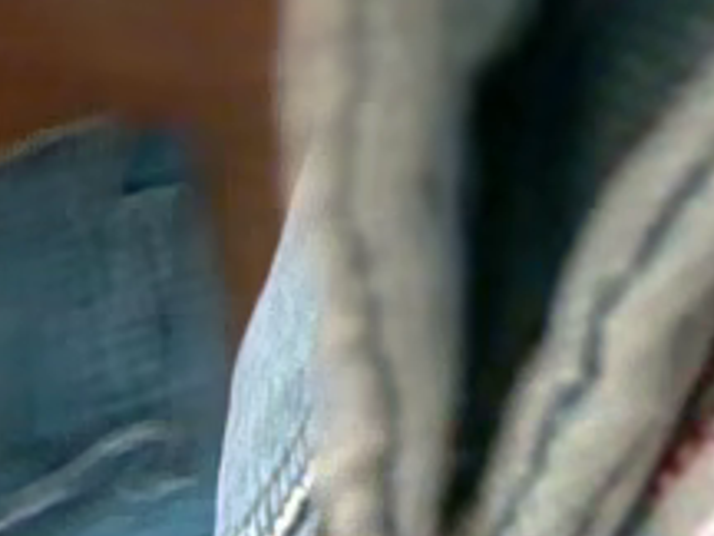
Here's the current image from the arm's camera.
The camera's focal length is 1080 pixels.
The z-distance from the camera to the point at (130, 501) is 0.50 m.
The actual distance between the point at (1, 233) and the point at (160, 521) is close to 0.18 m.
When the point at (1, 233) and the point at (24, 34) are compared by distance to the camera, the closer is the point at (1, 233).
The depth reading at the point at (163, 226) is 0.57 m.
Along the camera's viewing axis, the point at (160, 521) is 0.51 m out.
